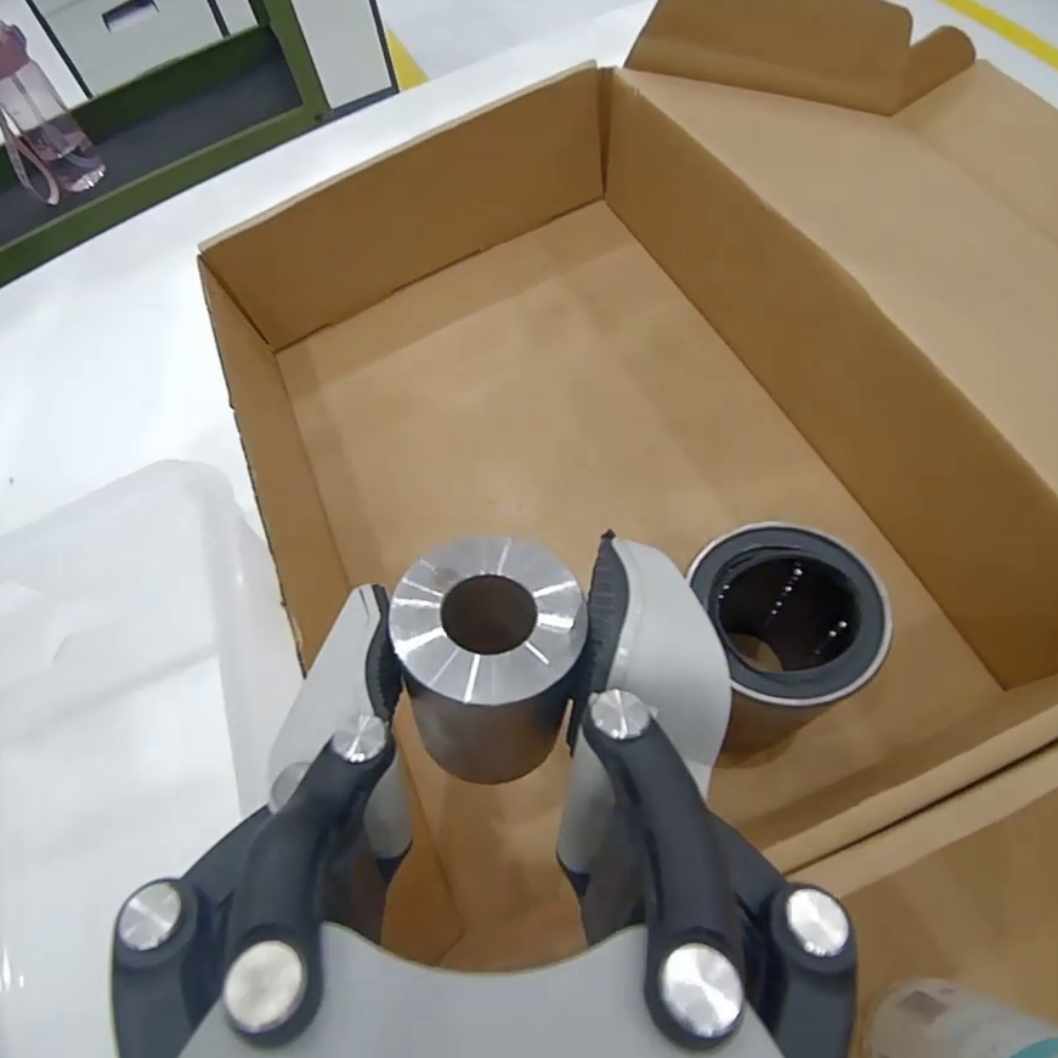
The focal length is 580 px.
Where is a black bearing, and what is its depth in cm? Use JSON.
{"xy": [796, 705], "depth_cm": 13.5}
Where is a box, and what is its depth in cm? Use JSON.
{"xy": [541, 395], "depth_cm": 27.0}
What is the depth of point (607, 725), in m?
0.09
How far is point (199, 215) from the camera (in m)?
0.39
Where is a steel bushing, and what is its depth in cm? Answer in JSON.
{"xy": [481, 700], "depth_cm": 10.1}
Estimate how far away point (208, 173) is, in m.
0.71
